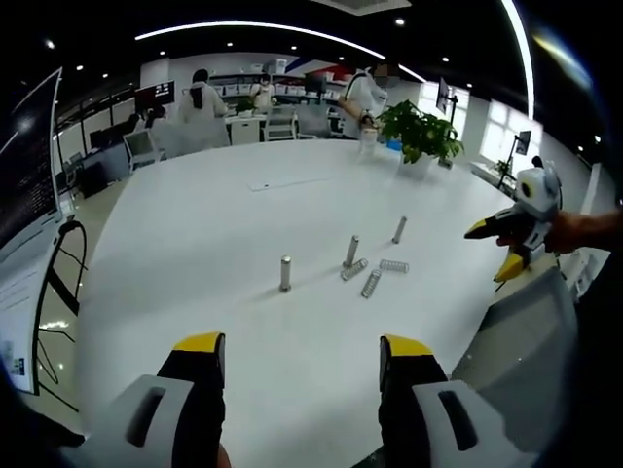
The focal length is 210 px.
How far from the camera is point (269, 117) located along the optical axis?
8.477 ft

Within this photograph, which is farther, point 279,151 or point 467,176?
point 467,176

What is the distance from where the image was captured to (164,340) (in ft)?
0.643

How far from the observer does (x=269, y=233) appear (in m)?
0.385

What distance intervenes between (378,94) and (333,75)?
505.6 centimetres

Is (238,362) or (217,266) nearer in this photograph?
(238,362)

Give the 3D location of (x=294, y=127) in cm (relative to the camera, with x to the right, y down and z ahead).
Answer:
(-18.8, -176.2, 279.3)

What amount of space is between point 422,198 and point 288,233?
50.2cm

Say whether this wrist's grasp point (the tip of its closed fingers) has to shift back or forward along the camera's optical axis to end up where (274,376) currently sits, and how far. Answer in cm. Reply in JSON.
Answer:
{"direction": "forward", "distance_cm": 7.3}

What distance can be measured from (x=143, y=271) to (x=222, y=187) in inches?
13.28

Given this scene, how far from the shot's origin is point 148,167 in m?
0.736

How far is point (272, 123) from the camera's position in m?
2.644

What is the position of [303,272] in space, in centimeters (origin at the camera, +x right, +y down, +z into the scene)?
(-0.6, 4.6, 31.6)

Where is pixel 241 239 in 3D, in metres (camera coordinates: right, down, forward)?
(-0.119, -0.007, 0.367)

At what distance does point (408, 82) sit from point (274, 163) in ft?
21.329

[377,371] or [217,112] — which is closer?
[377,371]

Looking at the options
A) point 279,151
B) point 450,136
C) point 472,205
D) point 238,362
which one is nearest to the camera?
point 238,362

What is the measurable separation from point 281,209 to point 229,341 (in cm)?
31.5

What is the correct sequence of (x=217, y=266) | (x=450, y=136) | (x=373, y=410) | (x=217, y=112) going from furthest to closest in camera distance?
(x=217, y=112), (x=450, y=136), (x=217, y=266), (x=373, y=410)

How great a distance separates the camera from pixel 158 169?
0.703 meters

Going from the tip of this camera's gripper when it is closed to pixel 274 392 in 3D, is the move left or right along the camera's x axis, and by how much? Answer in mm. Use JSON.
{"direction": "left", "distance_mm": 38}

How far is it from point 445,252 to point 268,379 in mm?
425

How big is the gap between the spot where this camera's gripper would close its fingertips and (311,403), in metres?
0.120

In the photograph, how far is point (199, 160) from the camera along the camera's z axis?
0.768 meters

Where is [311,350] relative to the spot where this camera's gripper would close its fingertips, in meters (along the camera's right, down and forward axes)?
(0.003, 0.067, 0.102)

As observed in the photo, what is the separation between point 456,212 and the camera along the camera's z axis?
568mm

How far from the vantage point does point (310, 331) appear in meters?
0.239
